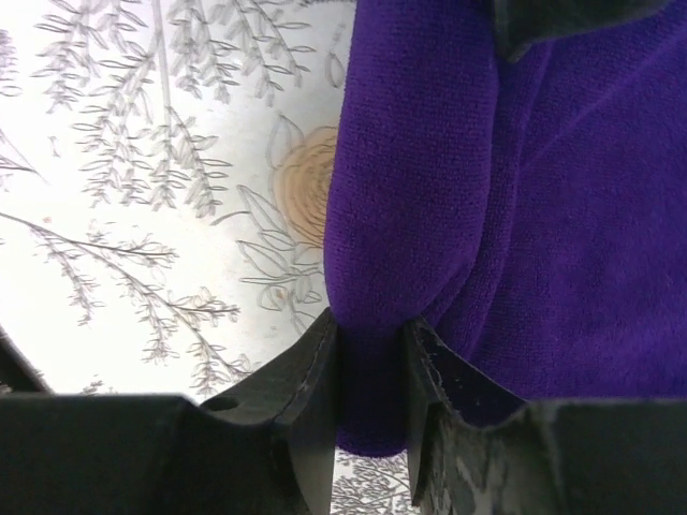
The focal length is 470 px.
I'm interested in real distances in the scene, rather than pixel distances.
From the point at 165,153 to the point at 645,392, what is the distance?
0.183 metres

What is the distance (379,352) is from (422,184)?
48mm

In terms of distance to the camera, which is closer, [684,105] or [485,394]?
[485,394]

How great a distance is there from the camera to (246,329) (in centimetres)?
15.7

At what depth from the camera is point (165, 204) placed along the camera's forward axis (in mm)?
146

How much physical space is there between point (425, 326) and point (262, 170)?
69mm

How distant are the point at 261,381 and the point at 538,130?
11.1 centimetres

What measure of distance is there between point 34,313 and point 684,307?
0.216 metres

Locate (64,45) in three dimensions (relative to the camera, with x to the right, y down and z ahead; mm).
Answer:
(-77, -59, 134)

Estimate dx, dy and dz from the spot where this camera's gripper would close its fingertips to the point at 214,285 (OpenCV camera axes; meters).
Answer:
(-0.050, -0.010, 0.004)

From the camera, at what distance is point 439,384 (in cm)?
8.5

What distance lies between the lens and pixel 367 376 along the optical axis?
0.431 feet

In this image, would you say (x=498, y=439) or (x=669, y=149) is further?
(x=669, y=149)

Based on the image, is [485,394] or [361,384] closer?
[485,394]

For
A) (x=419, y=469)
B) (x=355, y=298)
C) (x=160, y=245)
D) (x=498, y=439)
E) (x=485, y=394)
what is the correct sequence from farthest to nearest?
(x=160, y=245) → (x=355, y=298) → (x=419, y=469) → (x=485, y=394) → (x=498, y=439)

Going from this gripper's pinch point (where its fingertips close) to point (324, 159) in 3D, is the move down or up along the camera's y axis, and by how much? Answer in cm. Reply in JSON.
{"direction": "up", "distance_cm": 5.0}

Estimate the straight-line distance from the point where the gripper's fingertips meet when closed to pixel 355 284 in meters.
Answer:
0.026

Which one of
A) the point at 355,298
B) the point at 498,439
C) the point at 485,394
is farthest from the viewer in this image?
the point at 355,298

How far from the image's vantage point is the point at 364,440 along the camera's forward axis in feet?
0.443

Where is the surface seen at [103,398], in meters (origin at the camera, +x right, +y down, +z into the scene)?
(-0.018, 0.011, 0.036)

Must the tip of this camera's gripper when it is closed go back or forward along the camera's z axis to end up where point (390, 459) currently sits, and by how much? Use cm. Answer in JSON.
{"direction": "forward", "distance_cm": 2.5}

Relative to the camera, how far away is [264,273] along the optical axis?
0.153 m

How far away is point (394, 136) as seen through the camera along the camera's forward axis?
118mm

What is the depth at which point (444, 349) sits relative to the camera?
4.14 inches

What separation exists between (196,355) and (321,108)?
9.0cm

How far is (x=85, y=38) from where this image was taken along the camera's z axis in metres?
0.134

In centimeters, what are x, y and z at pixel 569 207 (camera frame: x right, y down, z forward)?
(7.4, -1.6, 14.8)
